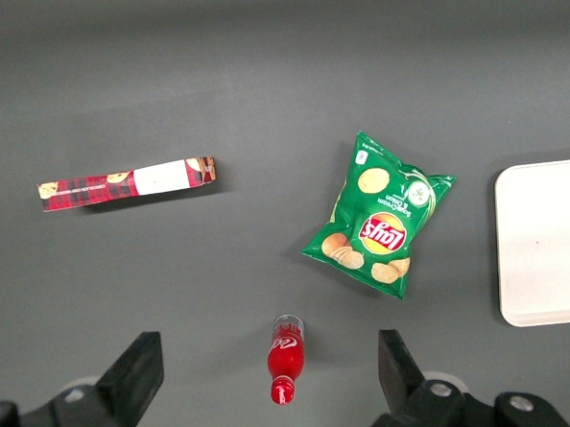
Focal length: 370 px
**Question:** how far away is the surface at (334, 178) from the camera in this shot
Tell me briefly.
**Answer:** 0.595 m.

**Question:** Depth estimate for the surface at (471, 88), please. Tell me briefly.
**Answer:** I'd estimate 0.568 m.

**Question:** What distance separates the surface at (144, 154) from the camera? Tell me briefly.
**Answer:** About 0.603 m from the camera.

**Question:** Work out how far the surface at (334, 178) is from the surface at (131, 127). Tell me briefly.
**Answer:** 0.334 m or so.

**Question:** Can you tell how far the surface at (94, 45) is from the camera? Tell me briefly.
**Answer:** 0.585 m from the camera.

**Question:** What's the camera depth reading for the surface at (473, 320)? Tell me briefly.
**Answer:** About 0.610 m.

